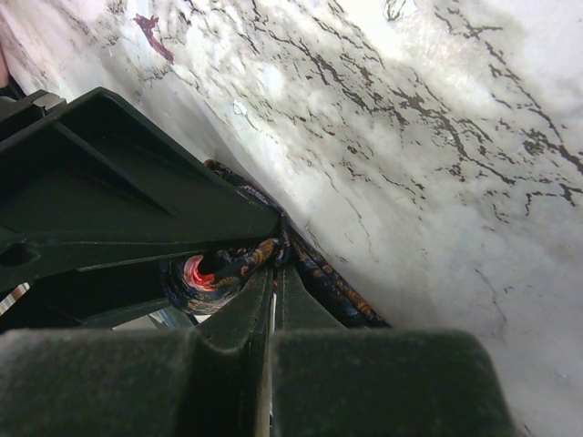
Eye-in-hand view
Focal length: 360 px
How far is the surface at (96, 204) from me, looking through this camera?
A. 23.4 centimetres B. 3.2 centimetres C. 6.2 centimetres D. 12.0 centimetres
D
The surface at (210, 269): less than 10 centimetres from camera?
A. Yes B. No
B
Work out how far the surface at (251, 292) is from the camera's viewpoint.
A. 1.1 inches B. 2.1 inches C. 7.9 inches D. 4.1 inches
D
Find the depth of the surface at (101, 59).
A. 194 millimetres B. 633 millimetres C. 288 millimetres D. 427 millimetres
A
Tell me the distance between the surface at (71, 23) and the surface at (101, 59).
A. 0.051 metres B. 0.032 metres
B
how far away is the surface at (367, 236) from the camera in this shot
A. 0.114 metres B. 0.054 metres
A
